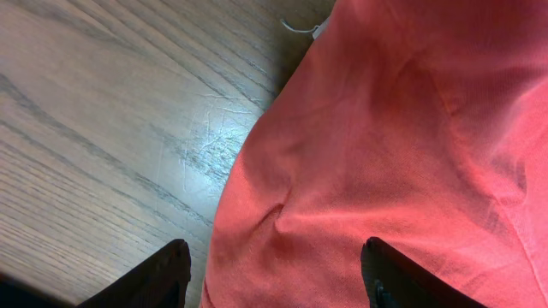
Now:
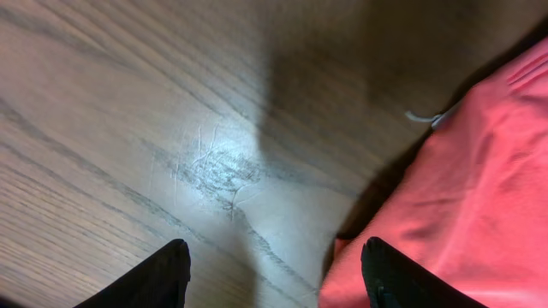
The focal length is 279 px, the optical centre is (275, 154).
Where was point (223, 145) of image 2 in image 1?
[231, 130]
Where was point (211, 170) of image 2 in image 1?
[220, 156]
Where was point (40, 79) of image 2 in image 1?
[50, 65]
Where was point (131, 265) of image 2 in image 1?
[141, 250]
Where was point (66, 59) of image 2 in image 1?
[75, 44]
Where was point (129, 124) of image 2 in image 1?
[138, 109]
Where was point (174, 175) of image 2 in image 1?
[182, 161]
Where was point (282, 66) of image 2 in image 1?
[291, 50]
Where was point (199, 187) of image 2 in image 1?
[207, 173]
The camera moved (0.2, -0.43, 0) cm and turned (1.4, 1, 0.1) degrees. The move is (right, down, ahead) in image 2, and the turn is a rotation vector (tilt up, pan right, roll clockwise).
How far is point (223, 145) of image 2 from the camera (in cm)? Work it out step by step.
In image 1: (231, 130)
Lens distortion: small
With the camera's turn undone = (231, 130) rotated by (-1.4, -1, -0.1) degrees = (226, 137)
Shift in y = 137 − 145 = -8 px, too small to triangulate
Depth ≈ 15.7 cm
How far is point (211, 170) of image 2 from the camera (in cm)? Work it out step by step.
In image 1: (220, 156)
Lens distortion: small
With the camera's turn undone = (220, 156) rotated by (-1.4, -1, -0.1) degrees = (215, 163)
Shift in y = 163 − 170 = -7 px, too small to triangulate
Depth ≈ 16.1 cm
